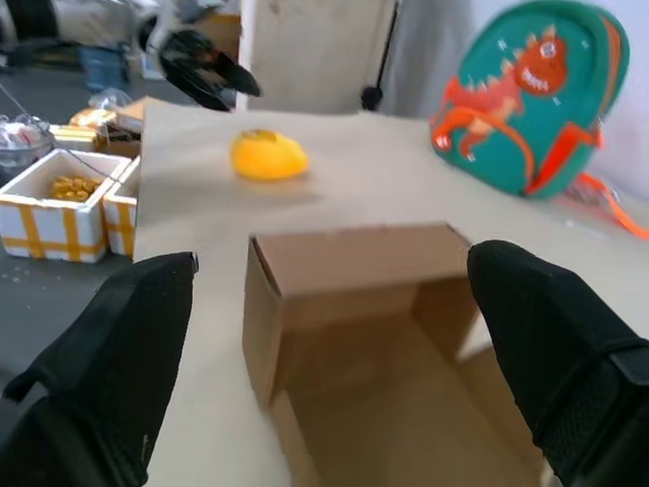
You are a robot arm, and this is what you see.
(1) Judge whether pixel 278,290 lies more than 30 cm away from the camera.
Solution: Nope
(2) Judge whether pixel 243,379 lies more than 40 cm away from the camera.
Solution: Nope
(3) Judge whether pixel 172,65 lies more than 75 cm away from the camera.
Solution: Nope
